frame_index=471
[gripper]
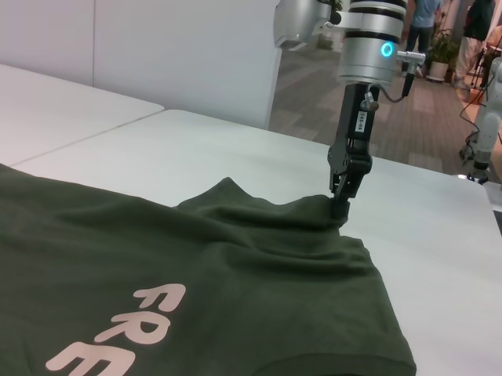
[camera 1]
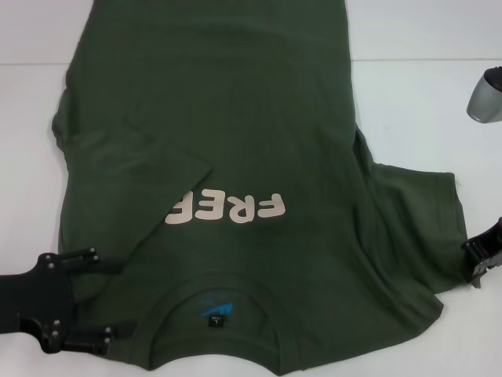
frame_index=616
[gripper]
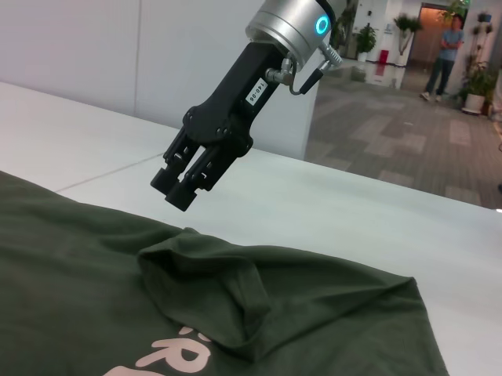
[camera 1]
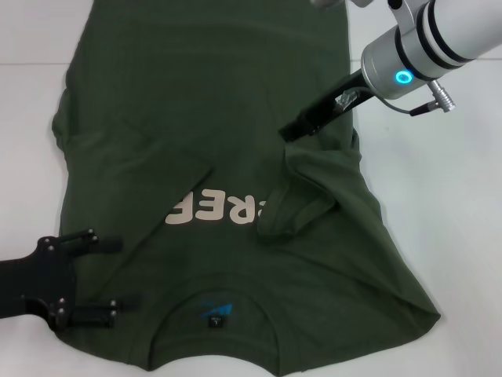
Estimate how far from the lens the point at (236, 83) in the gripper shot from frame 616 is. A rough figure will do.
about 44 centimetres
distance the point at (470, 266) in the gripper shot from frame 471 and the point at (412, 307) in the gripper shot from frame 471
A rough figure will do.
about 13 centimetres
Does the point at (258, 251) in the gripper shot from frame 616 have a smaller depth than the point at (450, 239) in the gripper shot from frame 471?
yes
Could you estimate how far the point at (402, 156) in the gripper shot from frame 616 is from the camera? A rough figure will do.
about 422 centimetres
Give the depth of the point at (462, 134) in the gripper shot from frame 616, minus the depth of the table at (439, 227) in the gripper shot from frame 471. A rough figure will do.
491 centimetres
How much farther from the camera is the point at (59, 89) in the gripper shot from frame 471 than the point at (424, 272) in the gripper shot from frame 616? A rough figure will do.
41 centimetres
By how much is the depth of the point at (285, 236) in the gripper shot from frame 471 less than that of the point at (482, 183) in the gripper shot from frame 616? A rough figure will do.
326 centimetres
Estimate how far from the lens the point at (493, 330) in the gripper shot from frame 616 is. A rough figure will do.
about 46 centimetres
